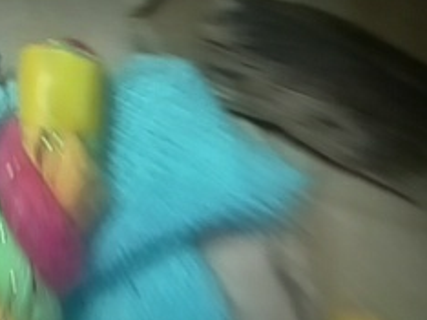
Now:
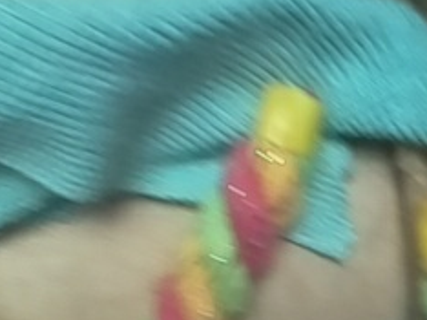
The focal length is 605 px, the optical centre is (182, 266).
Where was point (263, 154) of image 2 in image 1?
moved
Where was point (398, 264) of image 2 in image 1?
out of view
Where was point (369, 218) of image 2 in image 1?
out of view
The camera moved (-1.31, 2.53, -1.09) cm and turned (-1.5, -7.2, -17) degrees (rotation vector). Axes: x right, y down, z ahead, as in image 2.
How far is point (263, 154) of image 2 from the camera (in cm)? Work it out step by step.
In image 1: it moved, so can't triangulate
Depth ≈ 11.9 cm
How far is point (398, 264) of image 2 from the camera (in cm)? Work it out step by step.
In image 1: out of view, so can't triangulate
Depth ≈ 13.0 cm
